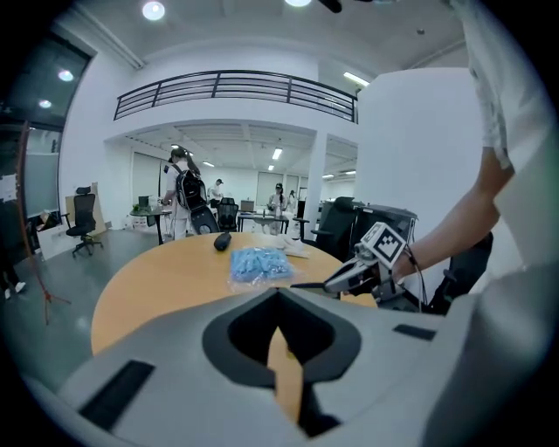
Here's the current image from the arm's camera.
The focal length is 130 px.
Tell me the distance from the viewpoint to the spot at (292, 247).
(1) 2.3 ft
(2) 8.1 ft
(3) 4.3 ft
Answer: (1)
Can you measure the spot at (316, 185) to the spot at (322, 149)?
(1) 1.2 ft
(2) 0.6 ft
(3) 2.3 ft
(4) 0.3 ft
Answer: (3)
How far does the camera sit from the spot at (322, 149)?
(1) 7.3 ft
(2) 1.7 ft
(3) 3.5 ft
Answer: (1)
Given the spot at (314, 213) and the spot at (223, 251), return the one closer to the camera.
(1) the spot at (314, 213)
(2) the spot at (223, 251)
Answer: (2)
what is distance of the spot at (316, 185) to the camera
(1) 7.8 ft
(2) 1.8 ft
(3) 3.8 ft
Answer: (1)
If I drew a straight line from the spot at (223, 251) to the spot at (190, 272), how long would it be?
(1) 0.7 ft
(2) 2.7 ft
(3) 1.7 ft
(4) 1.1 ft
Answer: (1)
